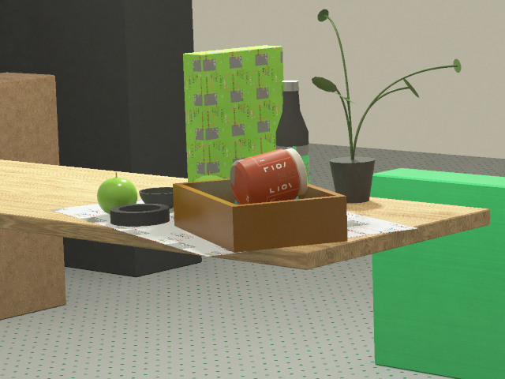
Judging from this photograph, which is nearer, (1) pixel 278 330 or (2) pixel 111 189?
(2) pixel 111 189

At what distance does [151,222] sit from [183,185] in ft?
0.334

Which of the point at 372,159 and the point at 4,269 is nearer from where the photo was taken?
the point at 372,159

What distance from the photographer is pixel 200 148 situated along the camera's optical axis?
3.708 m

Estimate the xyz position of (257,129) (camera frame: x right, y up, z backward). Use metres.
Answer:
(0.010, 0.112, -3.780)

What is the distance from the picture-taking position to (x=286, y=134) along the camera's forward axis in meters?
3.640

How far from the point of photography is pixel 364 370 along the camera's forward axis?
16.397 feet

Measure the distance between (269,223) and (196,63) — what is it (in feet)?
1.731

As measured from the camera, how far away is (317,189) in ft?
11.109

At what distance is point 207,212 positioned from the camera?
3.349 meters

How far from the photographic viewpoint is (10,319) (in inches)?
226.18

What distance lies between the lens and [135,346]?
5.352 meters

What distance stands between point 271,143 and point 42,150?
6.875 ft

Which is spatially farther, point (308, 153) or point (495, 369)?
point (495, 369)

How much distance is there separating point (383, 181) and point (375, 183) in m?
0.023

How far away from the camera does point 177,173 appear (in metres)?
6.403

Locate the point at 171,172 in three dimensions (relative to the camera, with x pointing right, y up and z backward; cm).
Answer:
(-25.7, 5.4, -638.1)
